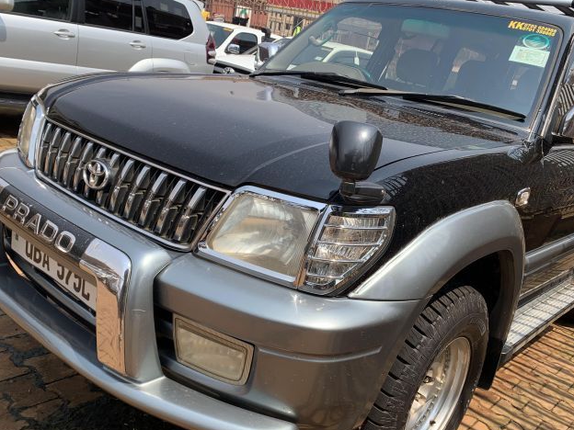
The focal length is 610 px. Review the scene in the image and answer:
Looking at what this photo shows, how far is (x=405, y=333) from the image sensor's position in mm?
1884

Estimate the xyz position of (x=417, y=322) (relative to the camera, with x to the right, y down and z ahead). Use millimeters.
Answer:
(436, 362, 2031)

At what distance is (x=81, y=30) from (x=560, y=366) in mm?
6237

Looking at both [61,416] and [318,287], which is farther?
[61,416]

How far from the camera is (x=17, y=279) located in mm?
2395

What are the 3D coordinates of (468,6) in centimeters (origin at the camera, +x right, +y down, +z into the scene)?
(99, -113, 332)

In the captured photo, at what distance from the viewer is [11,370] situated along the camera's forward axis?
2.72m

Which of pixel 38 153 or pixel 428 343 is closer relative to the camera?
pixel 428 343

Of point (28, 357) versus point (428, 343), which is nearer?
point (428, 343)

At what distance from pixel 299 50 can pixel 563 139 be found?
1.57 metres

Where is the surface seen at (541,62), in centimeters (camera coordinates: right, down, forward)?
(123, -74, 294)

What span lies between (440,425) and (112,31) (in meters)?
6.59

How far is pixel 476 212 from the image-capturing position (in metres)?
2.13

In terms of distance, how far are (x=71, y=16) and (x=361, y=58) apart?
16.5 ft

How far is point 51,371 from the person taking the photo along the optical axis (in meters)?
2.75

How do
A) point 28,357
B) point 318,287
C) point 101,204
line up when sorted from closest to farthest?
point 318,287, point 101,204, point 28,357

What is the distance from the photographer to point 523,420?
3166 mm

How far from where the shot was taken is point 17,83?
690cm

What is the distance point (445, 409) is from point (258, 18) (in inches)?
1866

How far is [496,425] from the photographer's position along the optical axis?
3050 mm

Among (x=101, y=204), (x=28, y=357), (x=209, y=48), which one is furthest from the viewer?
(x=209, y=48)

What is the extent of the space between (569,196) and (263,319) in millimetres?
2060

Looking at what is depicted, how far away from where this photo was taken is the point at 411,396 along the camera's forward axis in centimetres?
203
